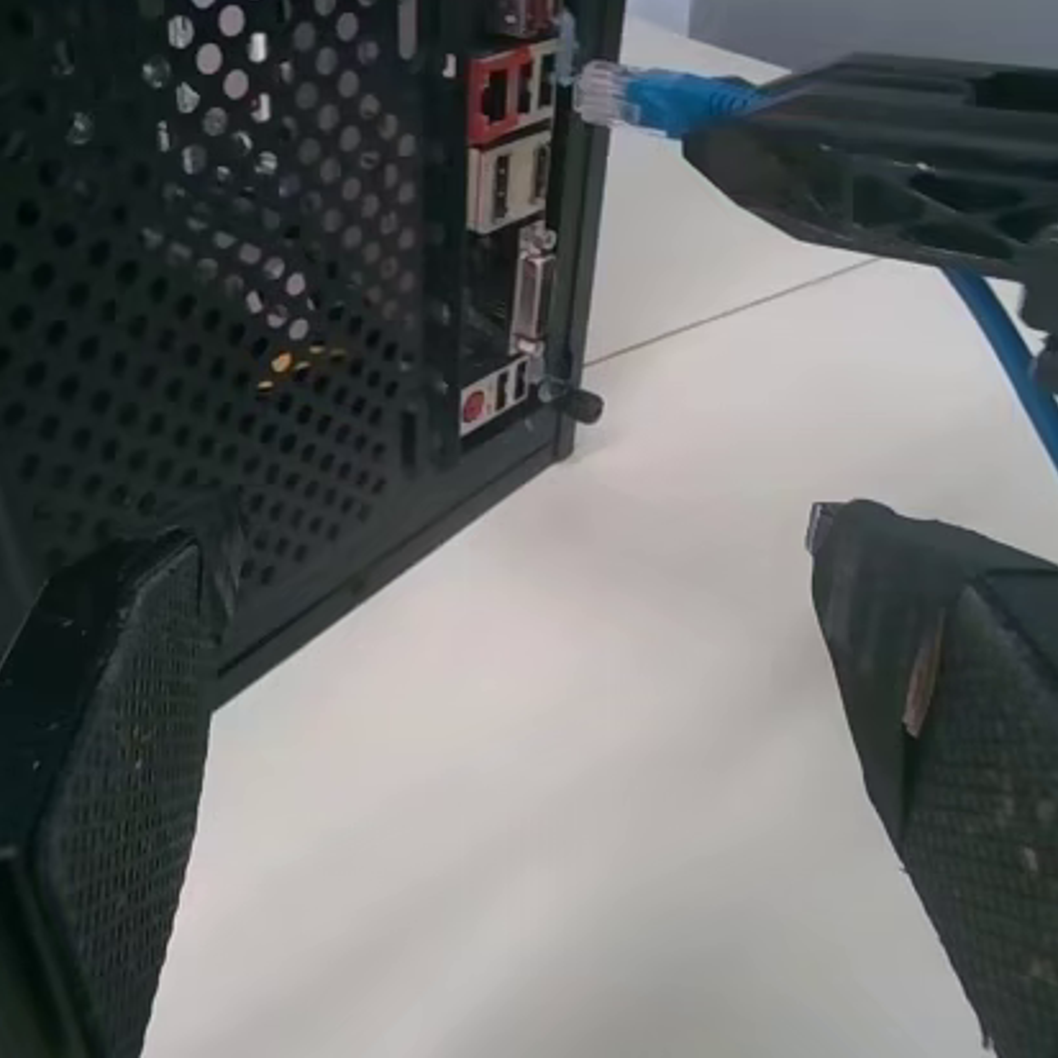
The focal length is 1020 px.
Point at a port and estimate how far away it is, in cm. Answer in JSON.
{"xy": [508, 175], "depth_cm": 24.4}
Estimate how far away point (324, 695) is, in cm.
24.7
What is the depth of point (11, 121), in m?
0.148
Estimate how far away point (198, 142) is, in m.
0.173
